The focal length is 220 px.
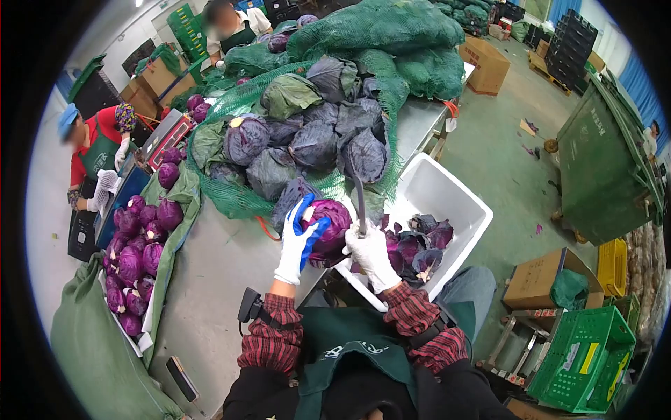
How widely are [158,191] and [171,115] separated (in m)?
0.449

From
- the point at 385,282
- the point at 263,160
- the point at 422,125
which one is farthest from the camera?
the point at 422,125

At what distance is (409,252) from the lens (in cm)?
91.0

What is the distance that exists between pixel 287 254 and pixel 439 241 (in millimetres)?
817

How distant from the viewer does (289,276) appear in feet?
1.259

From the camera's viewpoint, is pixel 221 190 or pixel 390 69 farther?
pixel 390 69

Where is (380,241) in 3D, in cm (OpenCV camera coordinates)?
(4.8, 3.7, 40.0)

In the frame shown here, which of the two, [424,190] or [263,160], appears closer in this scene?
[263,160]

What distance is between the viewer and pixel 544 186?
141.1cm

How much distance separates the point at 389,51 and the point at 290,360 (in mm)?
888

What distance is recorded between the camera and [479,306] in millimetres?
470

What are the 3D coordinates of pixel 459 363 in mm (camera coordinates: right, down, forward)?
(185, 252, 283)

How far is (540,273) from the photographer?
2.800ft

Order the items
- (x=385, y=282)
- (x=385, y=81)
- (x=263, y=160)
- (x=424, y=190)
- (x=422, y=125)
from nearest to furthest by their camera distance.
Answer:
(x=385, y=282) → (x=263, y=160) → (x=385, y=81) → (x=422, y=125) → (x=424, y=190)

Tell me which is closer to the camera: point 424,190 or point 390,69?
point 390,69

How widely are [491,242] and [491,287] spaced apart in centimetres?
99.5

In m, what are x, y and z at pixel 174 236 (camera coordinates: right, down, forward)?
(-0.613, 0.054, 0.538)

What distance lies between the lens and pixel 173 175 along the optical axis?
62.9cm

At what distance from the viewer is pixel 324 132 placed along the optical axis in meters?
0.526

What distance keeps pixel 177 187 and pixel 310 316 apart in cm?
73.3

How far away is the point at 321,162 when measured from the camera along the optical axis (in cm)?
55.6

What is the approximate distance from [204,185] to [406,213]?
0.905 meters

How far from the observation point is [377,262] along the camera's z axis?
0.385m
